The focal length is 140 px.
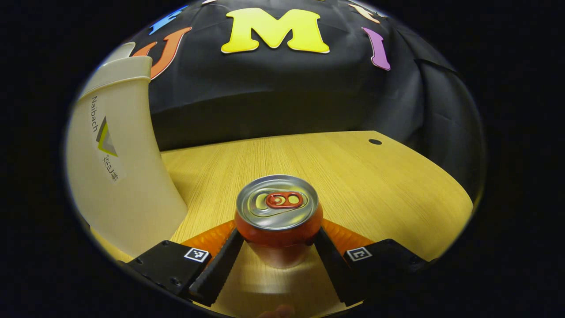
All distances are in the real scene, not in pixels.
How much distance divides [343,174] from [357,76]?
427 millimetres

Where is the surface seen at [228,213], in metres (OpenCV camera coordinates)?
(-0.081, 0.089, 0.194)

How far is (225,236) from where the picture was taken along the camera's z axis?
0.315 ft

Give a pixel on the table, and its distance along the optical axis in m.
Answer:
[389,185], 0.218 m

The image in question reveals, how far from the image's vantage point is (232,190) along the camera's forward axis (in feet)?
0.805

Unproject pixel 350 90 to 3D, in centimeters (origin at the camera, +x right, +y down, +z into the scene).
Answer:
(25.0, -29.9, 40.7)

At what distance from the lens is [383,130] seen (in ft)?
1.765

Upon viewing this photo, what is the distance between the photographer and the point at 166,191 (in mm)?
148

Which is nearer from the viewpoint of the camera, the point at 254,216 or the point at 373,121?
the point at 254,216

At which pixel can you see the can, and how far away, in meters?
(278, 216), 0.078 meters

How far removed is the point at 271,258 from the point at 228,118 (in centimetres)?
42.5

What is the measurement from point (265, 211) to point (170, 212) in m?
0.174

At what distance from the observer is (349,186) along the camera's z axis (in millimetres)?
234

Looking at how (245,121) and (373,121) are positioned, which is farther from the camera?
(373,121)

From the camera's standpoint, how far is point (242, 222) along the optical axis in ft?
0.266

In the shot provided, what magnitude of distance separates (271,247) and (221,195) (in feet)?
0.611

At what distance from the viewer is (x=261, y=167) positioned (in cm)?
31.5

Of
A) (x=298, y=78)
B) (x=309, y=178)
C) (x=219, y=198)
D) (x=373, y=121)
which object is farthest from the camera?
(x=373, y=121)

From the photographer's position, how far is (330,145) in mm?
399
